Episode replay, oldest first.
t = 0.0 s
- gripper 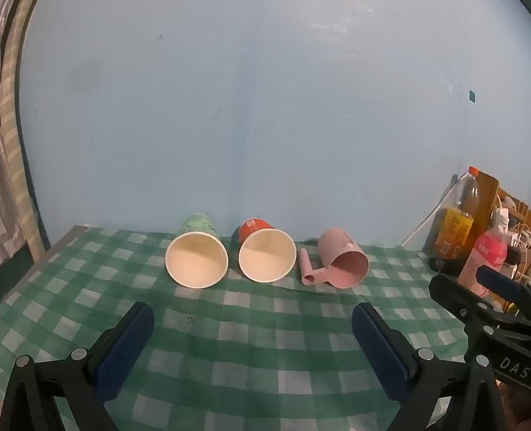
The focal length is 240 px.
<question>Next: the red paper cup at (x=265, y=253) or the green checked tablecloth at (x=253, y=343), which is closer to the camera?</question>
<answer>green checked tablecloth</answer>
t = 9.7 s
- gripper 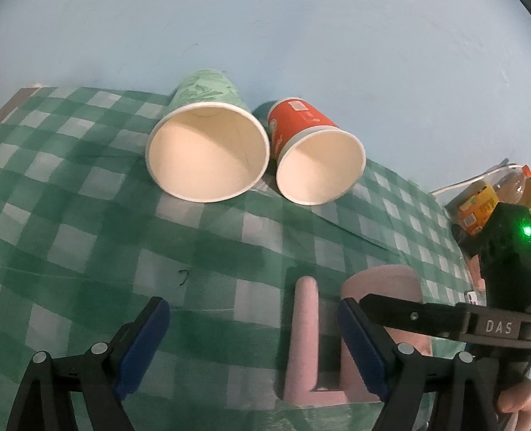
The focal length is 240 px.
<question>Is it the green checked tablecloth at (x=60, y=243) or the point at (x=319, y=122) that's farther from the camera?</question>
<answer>point at (x=319, y=122)</answer>
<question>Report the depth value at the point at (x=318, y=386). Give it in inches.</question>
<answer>5.6</answer>
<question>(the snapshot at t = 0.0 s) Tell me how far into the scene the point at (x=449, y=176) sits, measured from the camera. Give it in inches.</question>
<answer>19.0</answer>
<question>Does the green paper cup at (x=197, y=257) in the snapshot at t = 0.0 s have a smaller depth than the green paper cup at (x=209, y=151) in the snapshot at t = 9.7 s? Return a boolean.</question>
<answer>False</answer>
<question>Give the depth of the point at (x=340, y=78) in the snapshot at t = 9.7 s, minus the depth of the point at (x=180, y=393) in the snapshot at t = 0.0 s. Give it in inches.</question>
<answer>3.4</answer>
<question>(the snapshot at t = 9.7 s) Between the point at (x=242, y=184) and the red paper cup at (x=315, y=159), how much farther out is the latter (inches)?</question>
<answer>2.7</answer>
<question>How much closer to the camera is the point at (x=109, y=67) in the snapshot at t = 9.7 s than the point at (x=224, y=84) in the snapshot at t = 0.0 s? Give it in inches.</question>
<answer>6.2</answer>
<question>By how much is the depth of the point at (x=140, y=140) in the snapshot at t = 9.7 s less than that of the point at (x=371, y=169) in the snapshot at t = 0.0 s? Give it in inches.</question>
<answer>10.2</answer>
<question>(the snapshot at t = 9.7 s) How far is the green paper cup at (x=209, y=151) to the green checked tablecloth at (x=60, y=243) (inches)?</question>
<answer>5.7</answer>
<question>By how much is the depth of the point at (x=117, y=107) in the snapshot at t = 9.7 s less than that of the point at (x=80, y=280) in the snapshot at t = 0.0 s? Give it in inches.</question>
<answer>2.3</answer>
